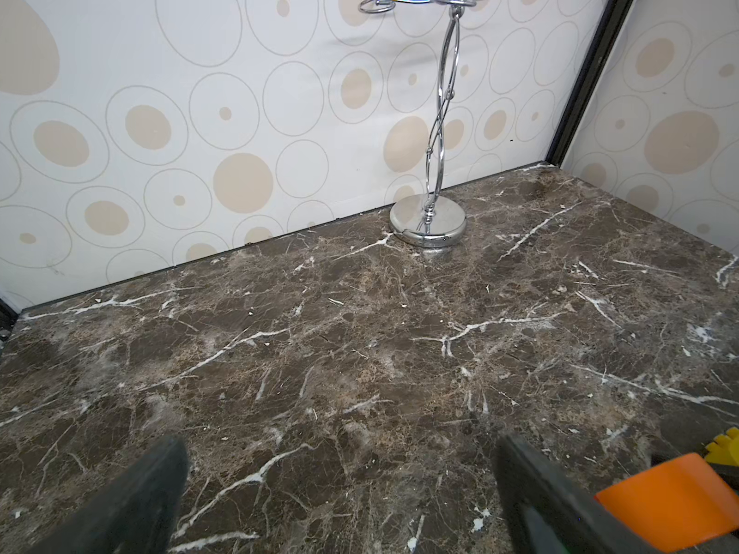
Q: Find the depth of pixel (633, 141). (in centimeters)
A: Approx. 71.3 cm.
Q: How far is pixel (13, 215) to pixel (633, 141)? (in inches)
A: Approx. 44.5 in.
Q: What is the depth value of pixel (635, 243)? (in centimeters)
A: Approx. 58.4 cm.
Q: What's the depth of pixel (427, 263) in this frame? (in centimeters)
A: Approx. 54.2 cm.
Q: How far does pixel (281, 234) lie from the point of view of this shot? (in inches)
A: Approx. 24.7 in.
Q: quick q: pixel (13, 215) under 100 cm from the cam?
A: Yes.
